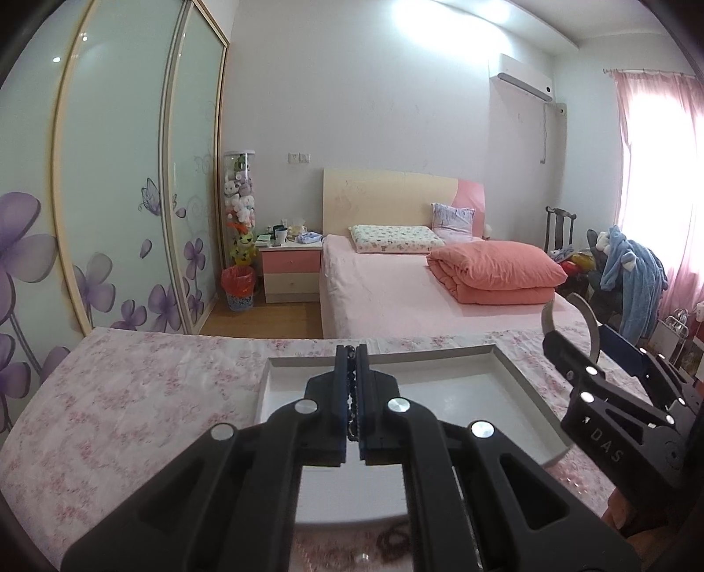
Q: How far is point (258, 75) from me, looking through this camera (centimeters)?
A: 161.6 cm
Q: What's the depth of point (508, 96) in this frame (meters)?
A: 1.892 m
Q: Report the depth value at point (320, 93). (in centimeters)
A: 176.9 cm
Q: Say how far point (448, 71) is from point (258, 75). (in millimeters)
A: 1670 mm
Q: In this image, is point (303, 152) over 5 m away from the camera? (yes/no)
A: No
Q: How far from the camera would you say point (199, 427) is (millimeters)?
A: 238 mm
